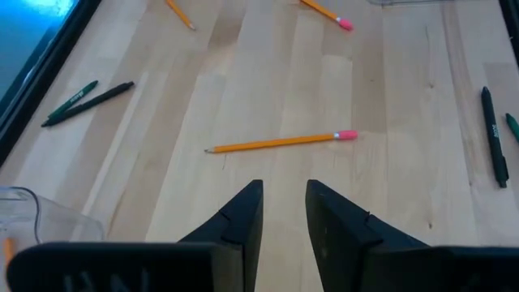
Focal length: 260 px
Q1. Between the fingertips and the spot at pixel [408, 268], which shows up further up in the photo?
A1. In the photo, the fingertips appear further up.

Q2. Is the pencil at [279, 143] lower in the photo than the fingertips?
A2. No.

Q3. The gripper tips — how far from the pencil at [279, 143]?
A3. 244mm in a straight line.

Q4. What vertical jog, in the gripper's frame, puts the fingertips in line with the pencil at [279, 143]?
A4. Shift 59mm down.

